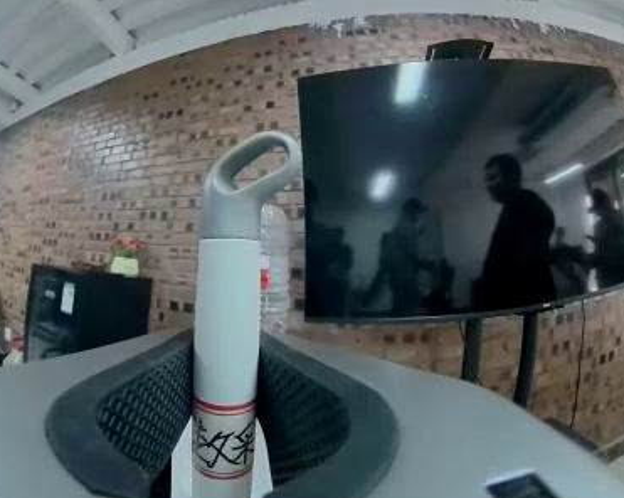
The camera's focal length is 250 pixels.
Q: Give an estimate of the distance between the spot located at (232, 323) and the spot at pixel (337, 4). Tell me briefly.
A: Looks like 1.921m.
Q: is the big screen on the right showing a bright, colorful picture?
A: no, it's dark and just reflecting the room
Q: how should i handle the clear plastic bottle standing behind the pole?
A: grip it gently around the sides so the thin plastic doesn't get crushed.
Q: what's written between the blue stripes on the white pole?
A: the stripes on the pole are actually red, with dark brush-style characters between them.
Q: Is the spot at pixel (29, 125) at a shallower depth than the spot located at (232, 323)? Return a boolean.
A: False
